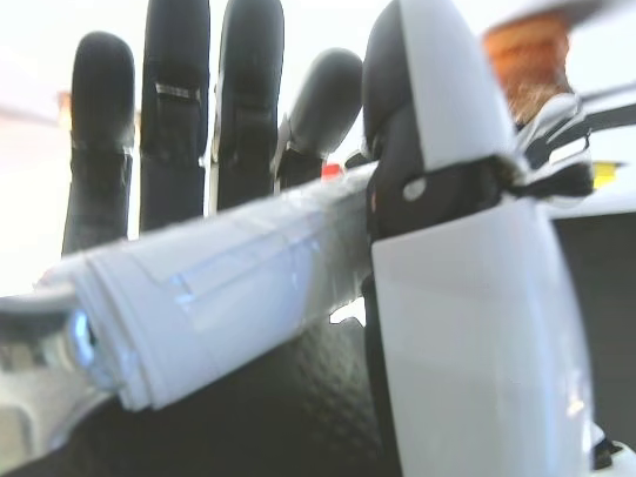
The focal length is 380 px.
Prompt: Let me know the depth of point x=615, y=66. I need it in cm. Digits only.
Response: 20.7

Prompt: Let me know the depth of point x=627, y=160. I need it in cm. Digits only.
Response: 35.9

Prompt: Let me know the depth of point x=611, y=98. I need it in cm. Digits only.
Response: 23.9

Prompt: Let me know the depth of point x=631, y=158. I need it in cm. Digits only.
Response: 35.1

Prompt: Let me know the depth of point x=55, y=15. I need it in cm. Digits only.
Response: 17.8

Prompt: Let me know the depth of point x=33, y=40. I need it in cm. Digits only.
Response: 19.5

